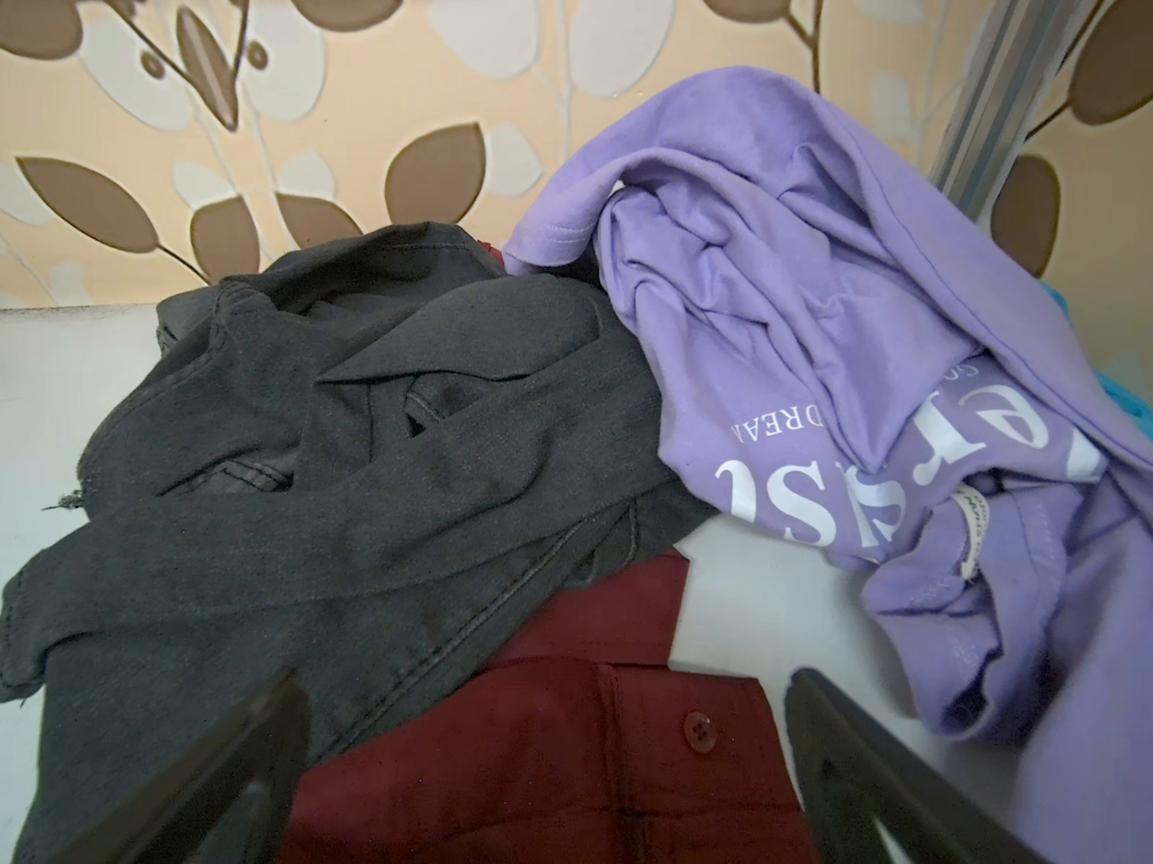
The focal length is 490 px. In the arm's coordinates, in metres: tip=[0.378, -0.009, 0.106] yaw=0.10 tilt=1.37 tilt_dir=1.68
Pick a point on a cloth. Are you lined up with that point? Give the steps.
Cloth: pixel (874, 376)
Spot straight below the gripper: (547, 814)
Offset right in the image ≈ 0.139 m
Offset up in the image ≈ 0.125 m
Image right, in the arm's axes = (cos(yaw), sin(yaw)) = (cos(0.10), sin(0.10)) = (0.995, 0.100)
Image up, in the arm's axes = (-sin(yaw), cos(yaw)) = (-0.100, 0.995)
Move = offset right × image right + offset up × image up = 0.139 × (0.995, 0.100) + 0.125 × (-0.100, 0.995) = (0.126, 0.138) m
Target = tip + move = (0.378, -0.009) + (0.126, 0.138) = (0.504, 0.129) m
Length of the move = √(0.126² + 0.138²) = 0.187 m
Lined up (within 0.02 m)? 0.187 ≥ 0.02, so no
